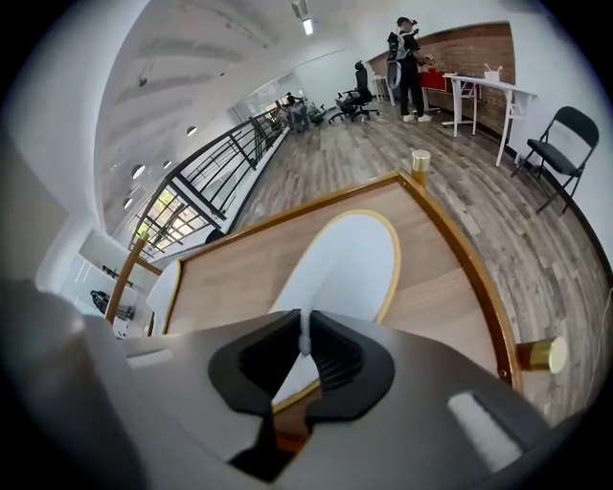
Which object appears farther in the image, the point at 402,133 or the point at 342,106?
the point at 342,106

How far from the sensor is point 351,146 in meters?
1.805

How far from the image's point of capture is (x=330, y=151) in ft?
6.426

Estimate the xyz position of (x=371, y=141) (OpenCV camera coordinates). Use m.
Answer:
(0.885, -1.359, 1.700)

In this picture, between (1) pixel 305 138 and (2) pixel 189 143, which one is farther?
(2) pixel 189 143

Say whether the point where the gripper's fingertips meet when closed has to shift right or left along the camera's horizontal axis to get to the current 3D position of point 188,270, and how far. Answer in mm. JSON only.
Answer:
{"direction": "left", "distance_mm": 282}

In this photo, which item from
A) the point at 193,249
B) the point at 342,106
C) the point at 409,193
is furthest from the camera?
the point at 342,106

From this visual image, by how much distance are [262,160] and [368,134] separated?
2277 millimetres

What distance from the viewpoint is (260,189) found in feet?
7.219

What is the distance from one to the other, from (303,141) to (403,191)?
11.509 ft

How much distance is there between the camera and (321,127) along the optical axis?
3.147 meters

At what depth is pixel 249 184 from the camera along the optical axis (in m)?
2.362

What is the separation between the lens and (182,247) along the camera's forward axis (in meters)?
2.188

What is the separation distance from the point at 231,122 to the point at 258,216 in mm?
6782

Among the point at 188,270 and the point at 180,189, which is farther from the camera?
the point at 180,189

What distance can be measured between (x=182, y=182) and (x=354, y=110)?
387.7 cm

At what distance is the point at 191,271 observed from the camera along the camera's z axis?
0.280 meters

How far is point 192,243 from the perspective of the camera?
202.5 cm

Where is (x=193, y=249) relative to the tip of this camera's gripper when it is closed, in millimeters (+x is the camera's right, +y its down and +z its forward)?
(-1858, 125, 1911)

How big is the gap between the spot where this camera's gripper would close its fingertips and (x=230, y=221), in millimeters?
2008

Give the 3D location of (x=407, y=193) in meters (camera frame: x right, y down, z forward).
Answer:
(0.141, -0.063, 0.177)

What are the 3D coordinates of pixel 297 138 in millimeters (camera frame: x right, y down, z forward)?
(-267, -2629, 3347)

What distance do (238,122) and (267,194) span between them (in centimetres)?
675.9

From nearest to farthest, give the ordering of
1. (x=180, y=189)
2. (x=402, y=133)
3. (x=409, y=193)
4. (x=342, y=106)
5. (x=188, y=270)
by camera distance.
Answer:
1. (x=409, y=193)
2. (x=188, y=270)
3. (x=180, y=189)
4. (x=402, y=133)
5. (x=342, y=106)

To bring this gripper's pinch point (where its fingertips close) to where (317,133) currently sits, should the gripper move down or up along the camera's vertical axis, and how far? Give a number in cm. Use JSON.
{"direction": "up", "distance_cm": 247.2}

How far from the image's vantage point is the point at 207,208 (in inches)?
64.32

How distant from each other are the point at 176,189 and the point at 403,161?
2.420 m
